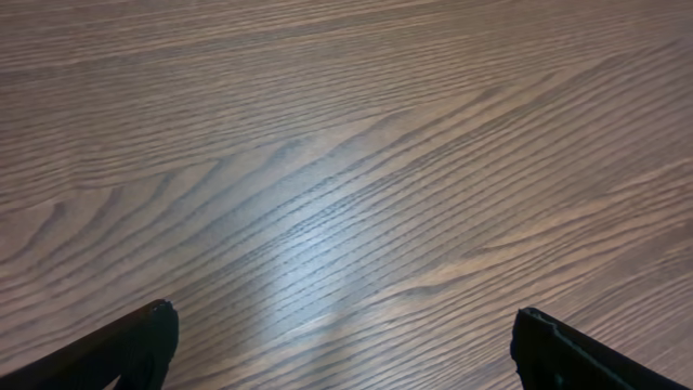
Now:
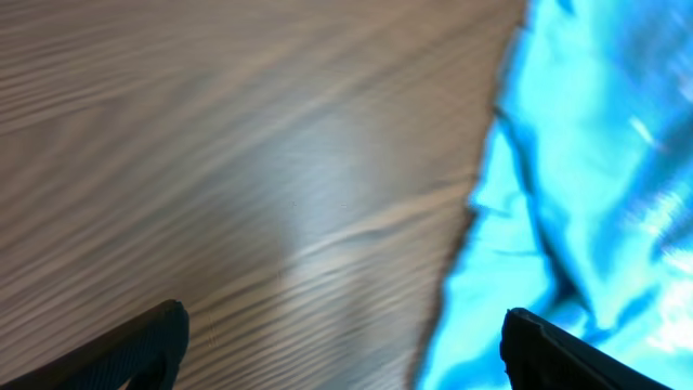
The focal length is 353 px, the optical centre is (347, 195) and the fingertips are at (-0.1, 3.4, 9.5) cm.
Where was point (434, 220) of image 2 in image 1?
[479, 282]
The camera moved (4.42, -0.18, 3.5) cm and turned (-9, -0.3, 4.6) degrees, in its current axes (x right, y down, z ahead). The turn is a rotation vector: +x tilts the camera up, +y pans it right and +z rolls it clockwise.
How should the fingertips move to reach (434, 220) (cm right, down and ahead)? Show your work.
Match in image 1: (479, 282)
Lens distortion: small
Corrected for the turn = (479, 282) rotated by (9, 0.3, -4.6) degrees = (482, 214)
Shift in x = 482 - 434 = 48 px
Pixels from centre = 482 - 347 = 135 px
Depth = (focal length × move right - pixels from centre × move ahead) / shift = (353 × 4.42 - 135 × 3.5) / 48 = (1560.26 - 472.5) / 48 = 1087.76 / 48 = 22.7 cm
Right of the camera = (x - centre x) × depth / focal length = (434 - 347) × 22.7 / 353 = 5.6 cm
Down from the camera = (y - centre y) × depth / focal length = (220 - 195) × 22.7 / 353 = 1.6 cm
From the fingertips = (right, down, depth) - fingertips = (5.6, 1.6, 22.7) - (-0.1, 3.4, 9.5) = (5.7, -1.8, 13.2) cm
Between the fingers? no
